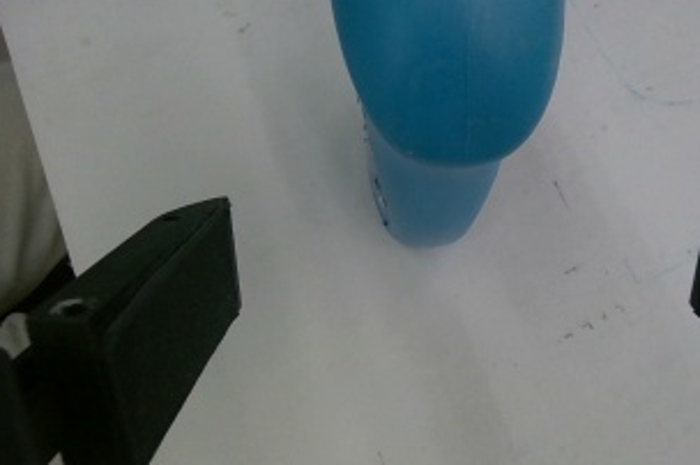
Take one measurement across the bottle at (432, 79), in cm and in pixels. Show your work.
True size ≈ 4.4 cm
Endpoints: (353, 79), (553, 79)
Size in pixels = 553 - 353 = 200 px
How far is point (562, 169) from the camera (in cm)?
26.5
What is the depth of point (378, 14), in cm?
10.0
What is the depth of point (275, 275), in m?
0.25
